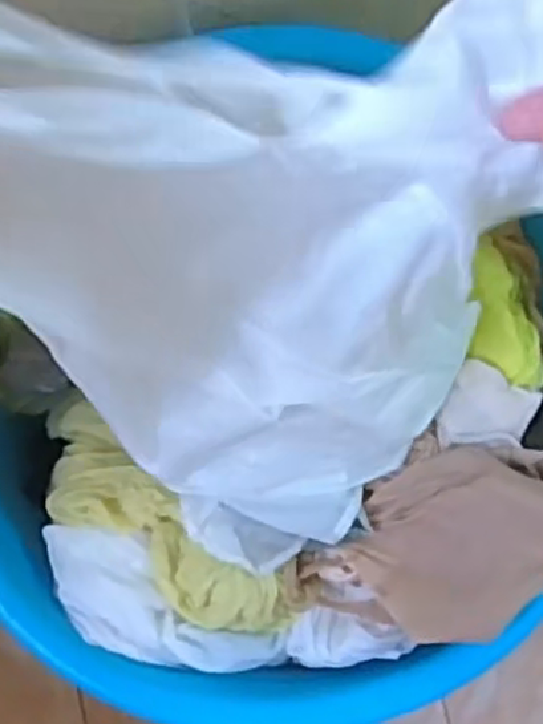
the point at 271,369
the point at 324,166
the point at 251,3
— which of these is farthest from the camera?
the point at 251,3

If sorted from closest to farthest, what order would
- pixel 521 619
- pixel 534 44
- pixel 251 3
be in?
pixel 534 44 < pixel 521 619 < pixel 251 3

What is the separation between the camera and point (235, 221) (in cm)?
43.3

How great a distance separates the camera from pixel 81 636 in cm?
62.2

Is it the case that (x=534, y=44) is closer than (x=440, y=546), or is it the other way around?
(x=534, y=44)

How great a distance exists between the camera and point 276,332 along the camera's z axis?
0.509 m

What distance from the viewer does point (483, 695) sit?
754 mm

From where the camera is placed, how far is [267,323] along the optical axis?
506 millimetres

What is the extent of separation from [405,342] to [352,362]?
1.19 inches

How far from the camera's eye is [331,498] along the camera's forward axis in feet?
1.958

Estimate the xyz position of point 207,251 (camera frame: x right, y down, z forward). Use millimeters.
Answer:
(-32, -53, 463)

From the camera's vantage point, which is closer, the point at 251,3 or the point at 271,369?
the point at 271,369

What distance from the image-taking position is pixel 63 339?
47.5 cm

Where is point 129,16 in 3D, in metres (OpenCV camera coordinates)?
(-0.102, -0.244, 0.688)

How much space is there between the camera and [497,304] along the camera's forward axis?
2.102 ft

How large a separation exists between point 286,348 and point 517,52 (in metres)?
0.217

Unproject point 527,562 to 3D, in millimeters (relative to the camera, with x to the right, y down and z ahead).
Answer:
(167, 131, 599)

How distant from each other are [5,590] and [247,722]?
19.1cm

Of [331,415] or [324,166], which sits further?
[331,415]

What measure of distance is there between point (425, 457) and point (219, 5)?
363 millimetres

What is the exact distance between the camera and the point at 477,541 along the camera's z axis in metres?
0.606

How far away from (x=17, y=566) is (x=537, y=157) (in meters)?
0.453

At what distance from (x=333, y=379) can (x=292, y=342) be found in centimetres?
3.3
